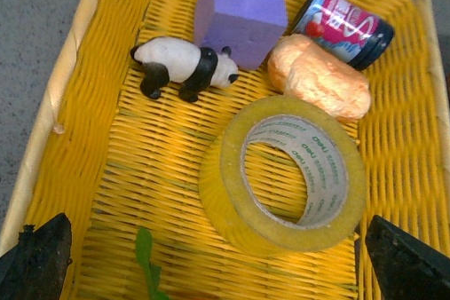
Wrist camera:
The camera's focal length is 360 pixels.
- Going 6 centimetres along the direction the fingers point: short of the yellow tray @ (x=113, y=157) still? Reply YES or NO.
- YES
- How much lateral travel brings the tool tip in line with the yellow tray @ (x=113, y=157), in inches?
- 2.4 inches left to line up with the yellow tray @ (x=113, y=157).
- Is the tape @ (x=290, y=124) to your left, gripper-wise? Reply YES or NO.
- NO
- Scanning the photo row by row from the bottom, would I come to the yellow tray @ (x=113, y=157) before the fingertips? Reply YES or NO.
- NO.
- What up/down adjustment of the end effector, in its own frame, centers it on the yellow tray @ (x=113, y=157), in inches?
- The TCP, moving up or down in the gripper's own frame to center on the yellow tray @ (x=113, y=157), needs to go 2.3 inches down.
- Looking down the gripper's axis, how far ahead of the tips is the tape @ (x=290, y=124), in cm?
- Around 16.2 centimetres forward.
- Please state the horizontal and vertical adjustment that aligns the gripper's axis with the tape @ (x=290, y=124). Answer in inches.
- The in-plane displacement from the gripper axis to the tape @ (x=290, y=124) amounts to 2.8 inches right and 1.5 inches down.
